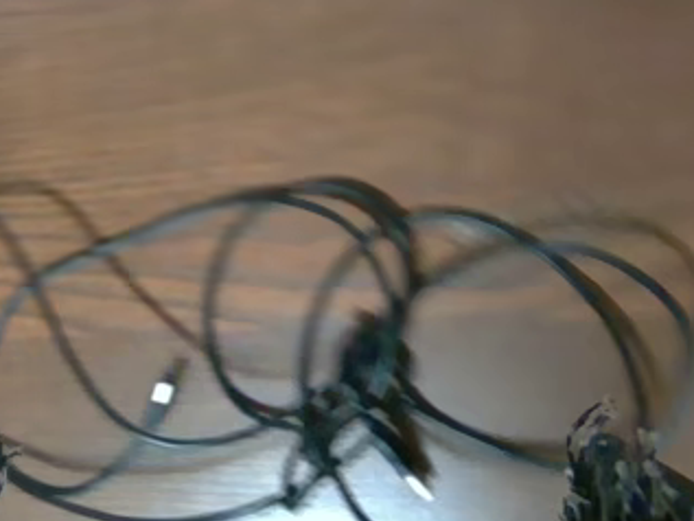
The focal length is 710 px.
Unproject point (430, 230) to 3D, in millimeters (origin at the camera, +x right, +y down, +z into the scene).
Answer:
(40, -15, 360)

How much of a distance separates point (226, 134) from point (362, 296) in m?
0.115

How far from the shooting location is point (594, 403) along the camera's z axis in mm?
344

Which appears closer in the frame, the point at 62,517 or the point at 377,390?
the point at 377,390

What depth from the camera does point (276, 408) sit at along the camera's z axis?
1.231 ft

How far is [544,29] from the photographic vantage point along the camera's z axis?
35.0cm

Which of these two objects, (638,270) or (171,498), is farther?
(171,498)

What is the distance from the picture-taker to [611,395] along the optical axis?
34.3 cm

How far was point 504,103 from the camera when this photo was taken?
353mm

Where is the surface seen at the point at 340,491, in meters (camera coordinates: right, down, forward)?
(-0.004, 0.119, 0.368)

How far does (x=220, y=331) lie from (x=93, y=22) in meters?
0.195

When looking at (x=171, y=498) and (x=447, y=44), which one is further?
(x=171, y=498)

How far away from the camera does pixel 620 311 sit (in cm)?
34.2

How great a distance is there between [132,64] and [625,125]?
0.260m

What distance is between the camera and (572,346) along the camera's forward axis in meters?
0.346

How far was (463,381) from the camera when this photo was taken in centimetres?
35.6

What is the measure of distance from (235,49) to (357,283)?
0.471 ft

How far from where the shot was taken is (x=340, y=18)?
37.0 centimetres

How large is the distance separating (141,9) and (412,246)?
20.5 centimetres

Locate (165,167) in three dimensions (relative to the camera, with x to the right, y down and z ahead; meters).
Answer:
(-0.103, -0.052, 0.390)

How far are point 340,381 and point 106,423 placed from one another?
141 millimetres
